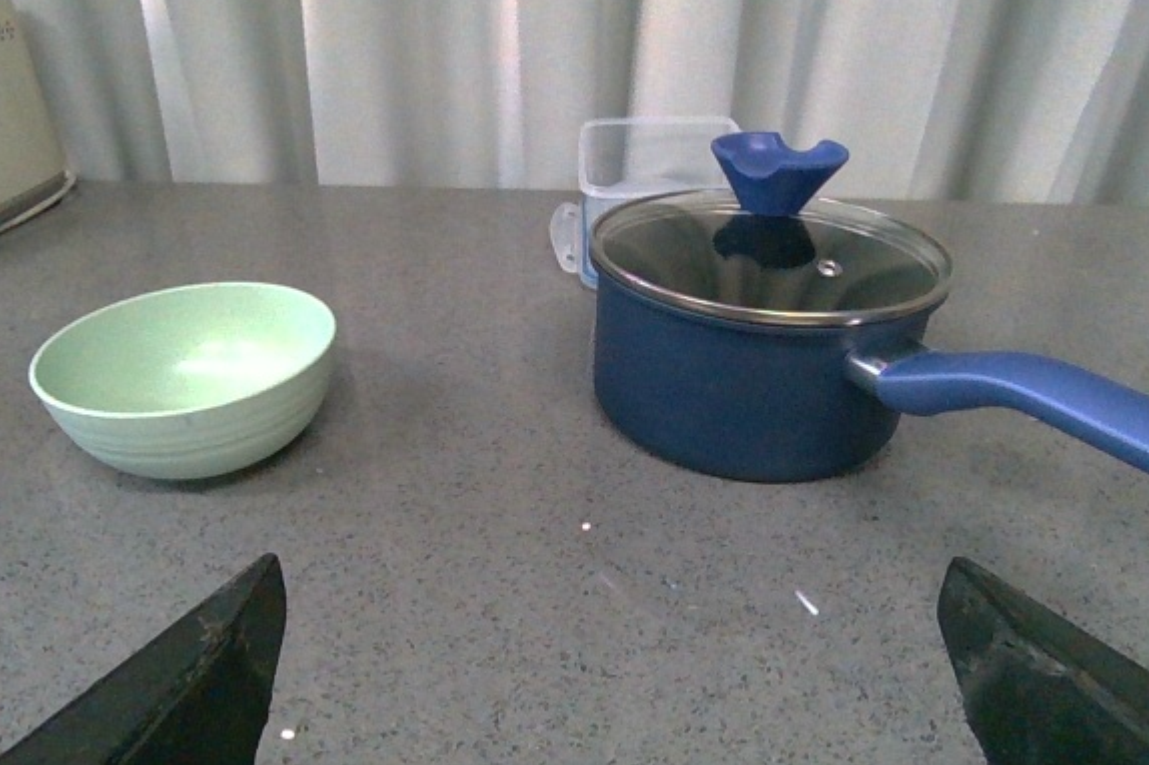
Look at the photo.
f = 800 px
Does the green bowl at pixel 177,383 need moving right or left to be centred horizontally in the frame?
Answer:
right
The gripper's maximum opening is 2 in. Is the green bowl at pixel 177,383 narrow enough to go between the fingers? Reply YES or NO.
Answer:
NO
